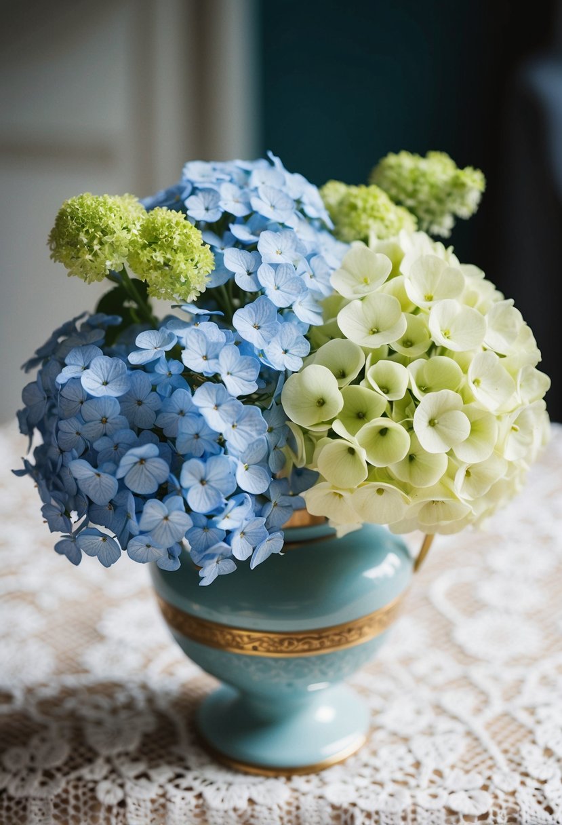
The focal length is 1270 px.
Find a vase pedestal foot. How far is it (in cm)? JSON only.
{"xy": [283, 729], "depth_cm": 85.7}
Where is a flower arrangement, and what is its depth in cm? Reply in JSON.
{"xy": [275, 367], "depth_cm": 71.9}
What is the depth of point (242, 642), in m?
0.802
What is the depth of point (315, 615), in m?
0.796
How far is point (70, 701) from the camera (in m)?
0.899
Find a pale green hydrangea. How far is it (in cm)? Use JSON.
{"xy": [415, 393], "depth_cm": 71.9}
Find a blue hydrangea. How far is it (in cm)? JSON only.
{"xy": [188, 389], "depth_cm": 70.9}
